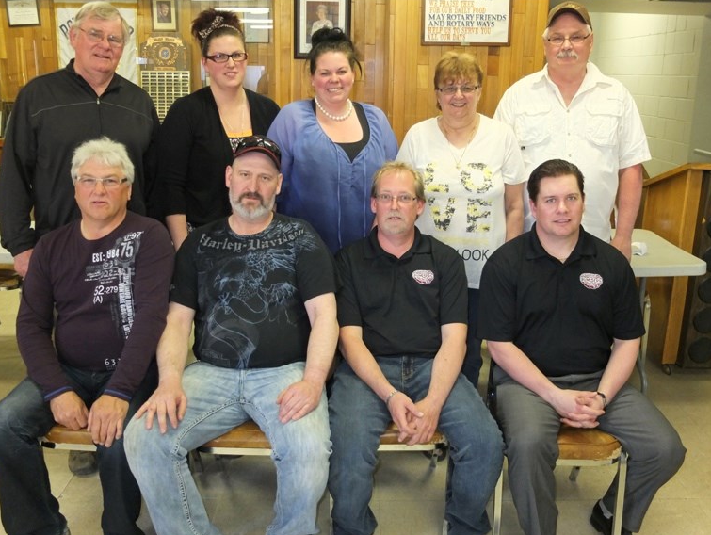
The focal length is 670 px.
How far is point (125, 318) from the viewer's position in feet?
6.89

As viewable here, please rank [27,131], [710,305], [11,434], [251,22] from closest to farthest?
[11,434] → [27,131] → [710,305] → [251,22]

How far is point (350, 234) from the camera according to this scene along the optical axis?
2482 millimetres

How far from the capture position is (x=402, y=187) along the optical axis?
2.19m

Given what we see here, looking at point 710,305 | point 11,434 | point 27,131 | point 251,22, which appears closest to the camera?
point 11,434

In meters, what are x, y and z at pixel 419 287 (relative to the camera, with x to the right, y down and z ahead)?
(0.21, 0.07, 2.22)

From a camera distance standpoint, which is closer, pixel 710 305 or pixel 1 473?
pixel 1 473

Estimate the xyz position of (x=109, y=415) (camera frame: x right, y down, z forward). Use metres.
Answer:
(-0.72, 0.43, 1.96)

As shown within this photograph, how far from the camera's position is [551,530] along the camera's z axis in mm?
1966

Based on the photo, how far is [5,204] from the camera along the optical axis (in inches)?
93.6

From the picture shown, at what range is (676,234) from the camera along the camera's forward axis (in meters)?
3.43

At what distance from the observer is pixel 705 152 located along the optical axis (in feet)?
15.7

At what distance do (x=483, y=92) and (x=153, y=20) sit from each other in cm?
214

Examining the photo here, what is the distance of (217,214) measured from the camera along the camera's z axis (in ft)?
8.30

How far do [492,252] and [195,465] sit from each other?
1.39m

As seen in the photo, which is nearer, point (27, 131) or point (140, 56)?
point (27, 131)

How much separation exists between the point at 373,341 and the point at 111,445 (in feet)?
2.82

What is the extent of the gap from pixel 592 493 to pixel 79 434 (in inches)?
70.3

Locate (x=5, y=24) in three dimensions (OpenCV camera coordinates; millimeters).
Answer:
(-2394, -1663, 4604)

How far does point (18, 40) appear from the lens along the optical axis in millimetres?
4600

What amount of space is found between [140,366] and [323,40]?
1.29 metres

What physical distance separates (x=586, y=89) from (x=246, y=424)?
5.64 ft

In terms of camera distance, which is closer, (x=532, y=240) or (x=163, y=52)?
(x=532, y=240)
